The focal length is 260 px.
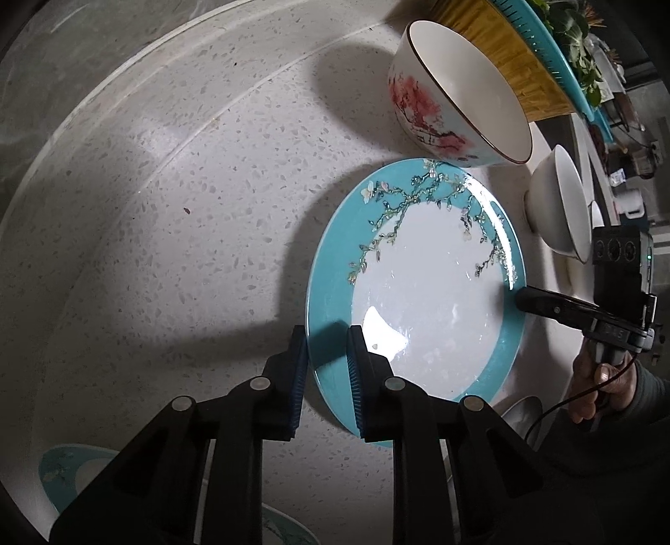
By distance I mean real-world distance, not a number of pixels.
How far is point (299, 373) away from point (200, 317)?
2.69 inches

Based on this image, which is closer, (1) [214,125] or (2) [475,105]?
(1) [214,125]

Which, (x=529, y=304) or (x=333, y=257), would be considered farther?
(x=529, y=304)

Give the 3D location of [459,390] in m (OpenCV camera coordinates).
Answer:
(0.102, 0.092, 0.166)

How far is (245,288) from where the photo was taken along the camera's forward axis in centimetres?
13.3

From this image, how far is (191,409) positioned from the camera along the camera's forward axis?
0.204ft

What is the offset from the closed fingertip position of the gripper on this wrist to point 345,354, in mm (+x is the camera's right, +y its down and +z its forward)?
(10, 9, 2)

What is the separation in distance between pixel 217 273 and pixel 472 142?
155 mm

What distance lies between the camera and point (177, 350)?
4.71 inches

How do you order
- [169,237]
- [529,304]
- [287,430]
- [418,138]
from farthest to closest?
[529,304], [418,138], [169,237], [287,430]

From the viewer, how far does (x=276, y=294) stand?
138mm

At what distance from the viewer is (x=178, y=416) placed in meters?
0.058

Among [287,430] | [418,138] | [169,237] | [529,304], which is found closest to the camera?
[287,430]

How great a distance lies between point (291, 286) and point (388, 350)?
6.9 cm

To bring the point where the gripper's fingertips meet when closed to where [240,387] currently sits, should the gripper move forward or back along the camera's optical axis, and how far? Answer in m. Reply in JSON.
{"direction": "back", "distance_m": 0.057}

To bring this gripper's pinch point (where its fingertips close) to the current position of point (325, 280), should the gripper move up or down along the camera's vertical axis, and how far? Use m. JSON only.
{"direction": "up", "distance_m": 0.030}

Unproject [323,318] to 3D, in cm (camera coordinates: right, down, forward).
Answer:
(-0.2, 2.3, 12.6)

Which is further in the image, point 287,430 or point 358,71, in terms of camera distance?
point 358,71

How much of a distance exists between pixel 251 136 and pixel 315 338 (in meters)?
0.121

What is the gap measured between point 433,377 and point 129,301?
0.648ft

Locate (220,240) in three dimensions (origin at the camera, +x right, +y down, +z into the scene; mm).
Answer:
(-57, -17, 129)

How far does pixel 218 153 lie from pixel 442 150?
13.5 cm

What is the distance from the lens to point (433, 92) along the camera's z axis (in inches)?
4.04

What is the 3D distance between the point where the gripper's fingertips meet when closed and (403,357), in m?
0.055

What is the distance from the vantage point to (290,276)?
0.462 ft

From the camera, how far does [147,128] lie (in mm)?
93

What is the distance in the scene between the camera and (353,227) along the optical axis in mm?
136
